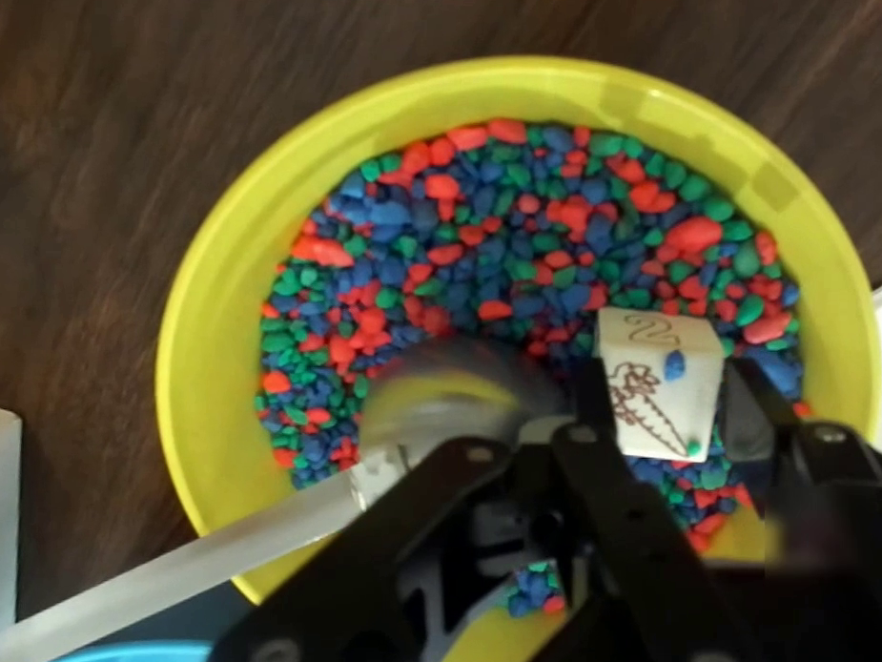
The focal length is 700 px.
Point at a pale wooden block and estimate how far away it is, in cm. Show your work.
Pixel: (655, 403)
Edge pixels: (648, 457), (664, 314)
Span in the image = sqrt((664 - 648)^2 + (457 - 314)^2) = 144 px
Real span: about 3.7 cm
Distance from the camera = focal length * real span / span in the image = 700 * 3.7 / 144 = 18.0 cm
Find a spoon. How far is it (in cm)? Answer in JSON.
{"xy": [237, 547], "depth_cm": 16.9}
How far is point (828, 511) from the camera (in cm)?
10.1
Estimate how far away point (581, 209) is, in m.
0.179
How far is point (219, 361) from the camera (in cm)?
17.6
